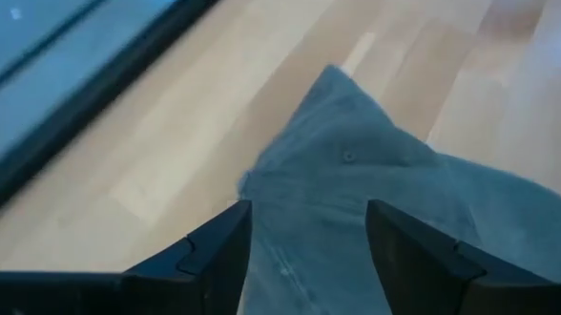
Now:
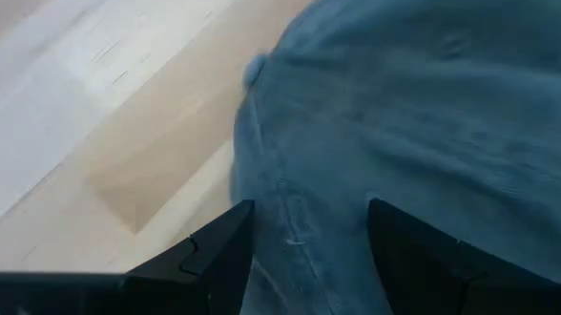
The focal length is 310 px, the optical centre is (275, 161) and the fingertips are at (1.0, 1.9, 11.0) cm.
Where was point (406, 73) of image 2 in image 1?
[325, 175]
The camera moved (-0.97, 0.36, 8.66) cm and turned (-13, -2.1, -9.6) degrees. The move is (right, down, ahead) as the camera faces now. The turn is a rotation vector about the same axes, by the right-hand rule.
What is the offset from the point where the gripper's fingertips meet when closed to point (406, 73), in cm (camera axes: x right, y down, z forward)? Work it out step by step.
In image 1: (325, 175)
Lens distortion: small
Without the rotation = (325, 175) rotated by (13, 2.1, 9.6) degrees = (340, 114)
Shift in x = 340 - 406 = -66 px
Pixels from centre = 340 - 275 = 65 px
Depth = (focal length * move right - pixels from centre * move ahead) / shift = (310 * (-0.97) - 65 * 8.66) / (-66) = (-300.7 - 562.9) / (-66) = -863.6 / (-66) = 13.1 cm
Right of the camera = (x - centre x) * depth / focal length = (406 - 275) * 13.1 / 310 = 5.5 cm
Down from the camera = (y - centre y) * depth / focal length = (73 - 161) * 13.1 / 310 = -3.7 cm
Offset = (right, down, depth) - fingertips = (5.5, -3.7, 13.1) - (1.0, 1.9, 11.0) = (4.5, -5.6, 2.1) cm
Would the fingertips close on that exact spot? no
